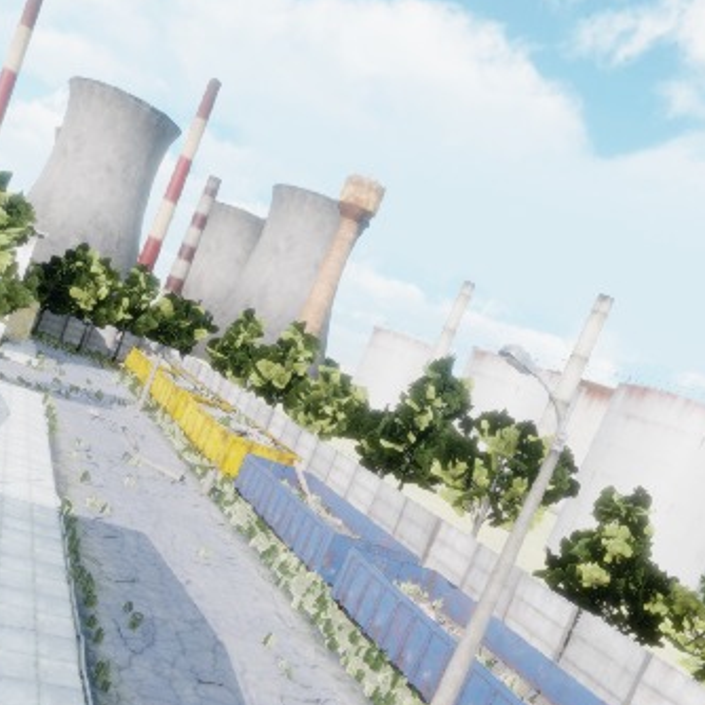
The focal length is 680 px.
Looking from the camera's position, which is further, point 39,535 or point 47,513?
point 47,513

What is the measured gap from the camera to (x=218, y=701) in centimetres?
1534

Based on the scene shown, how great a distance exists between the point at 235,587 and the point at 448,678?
31.0 ft

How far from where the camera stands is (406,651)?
21.8m

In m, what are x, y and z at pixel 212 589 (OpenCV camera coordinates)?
(-4.81, 8.10, 21.86)

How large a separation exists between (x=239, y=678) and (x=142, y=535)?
884 cm

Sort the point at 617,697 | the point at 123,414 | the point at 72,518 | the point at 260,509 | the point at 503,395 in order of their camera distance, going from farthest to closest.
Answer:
the point at 503,395 → the point at 123,414 → the point at 260,509 → the point at 617,697 → the point at 72,518

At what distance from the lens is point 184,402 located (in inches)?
2057

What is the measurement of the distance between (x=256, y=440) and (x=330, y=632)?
2093 centimetres

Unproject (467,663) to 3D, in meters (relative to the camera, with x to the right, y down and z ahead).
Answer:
(2.59, 7.39, 16.08)

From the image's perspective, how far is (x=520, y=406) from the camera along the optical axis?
79556 mm

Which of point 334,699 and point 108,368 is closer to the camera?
point 334,699

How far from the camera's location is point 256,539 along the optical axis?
28685mm

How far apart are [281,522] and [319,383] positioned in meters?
20.8

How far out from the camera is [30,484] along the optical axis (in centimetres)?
2402

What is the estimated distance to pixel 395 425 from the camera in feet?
137

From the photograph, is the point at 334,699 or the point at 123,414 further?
the point at 123,414

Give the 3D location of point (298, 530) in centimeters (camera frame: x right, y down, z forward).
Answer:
(-256, 813, 2989)

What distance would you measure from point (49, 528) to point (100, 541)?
178 cm

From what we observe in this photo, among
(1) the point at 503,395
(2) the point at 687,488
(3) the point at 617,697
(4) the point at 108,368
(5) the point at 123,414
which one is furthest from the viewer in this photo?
(1) the point at 503,395

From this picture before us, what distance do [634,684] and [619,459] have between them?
139ft

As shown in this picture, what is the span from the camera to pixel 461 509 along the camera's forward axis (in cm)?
3712

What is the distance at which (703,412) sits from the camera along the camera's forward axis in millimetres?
60818
